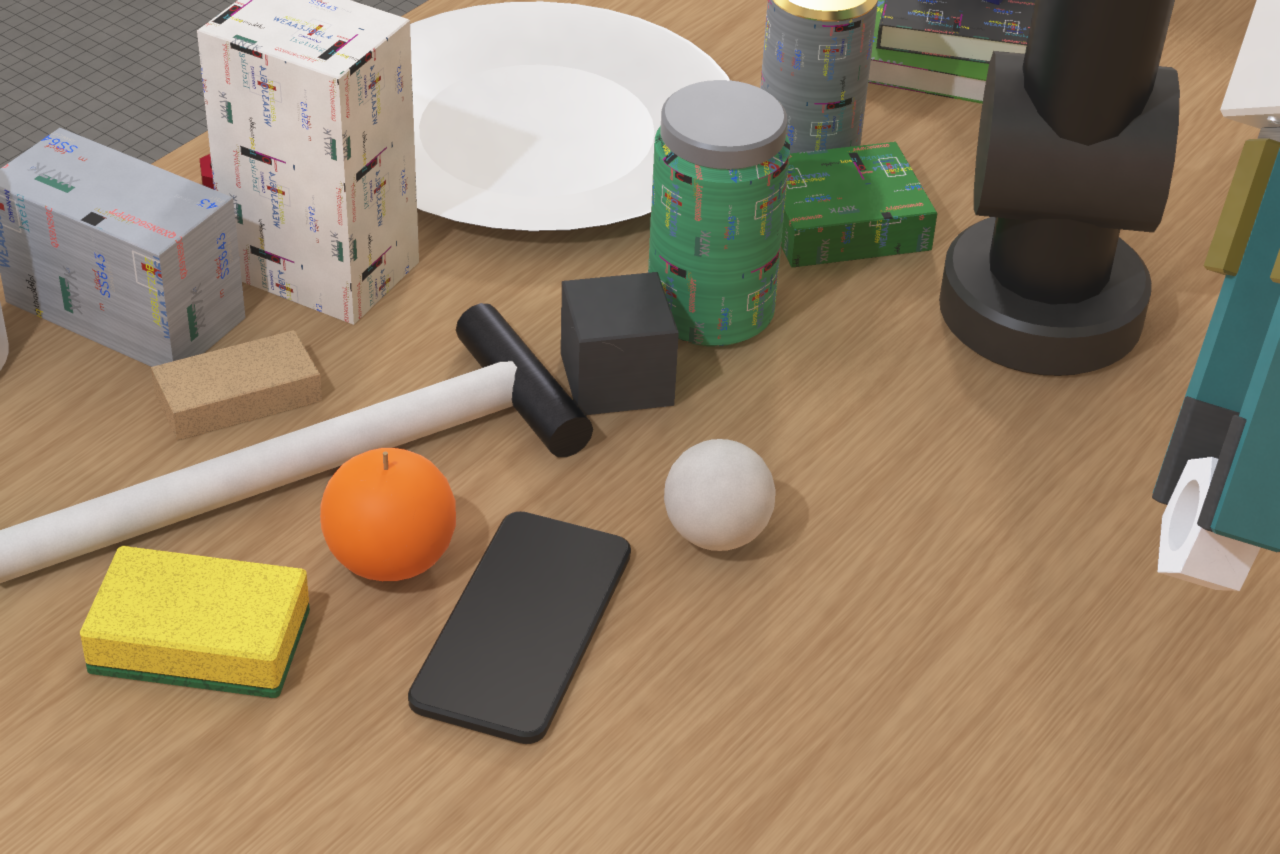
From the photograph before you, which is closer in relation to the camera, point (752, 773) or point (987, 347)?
point (752, 773)

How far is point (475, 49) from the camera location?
149.1 centimetres

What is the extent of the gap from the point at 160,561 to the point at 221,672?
70 mm

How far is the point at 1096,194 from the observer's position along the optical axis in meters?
1.202

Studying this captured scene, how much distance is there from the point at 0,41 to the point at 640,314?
2.244m

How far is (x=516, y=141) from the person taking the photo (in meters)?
1.423

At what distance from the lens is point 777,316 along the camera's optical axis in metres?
1.305

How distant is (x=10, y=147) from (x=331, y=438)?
1993 millimetres

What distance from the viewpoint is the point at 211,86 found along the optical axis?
4.023 feet

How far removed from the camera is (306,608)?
1109 mm

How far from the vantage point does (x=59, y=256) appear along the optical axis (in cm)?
123.6

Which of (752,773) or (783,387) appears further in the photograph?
(783,387)

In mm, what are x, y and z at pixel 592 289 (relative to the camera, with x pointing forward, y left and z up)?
(1230, 26, 75)

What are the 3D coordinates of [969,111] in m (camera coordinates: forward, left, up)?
(1.474, -0.216, 0.206)

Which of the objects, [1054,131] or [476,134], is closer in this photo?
[1054,131]

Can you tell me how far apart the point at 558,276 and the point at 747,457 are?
243 millimetres

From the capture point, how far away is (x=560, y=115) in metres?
1.446
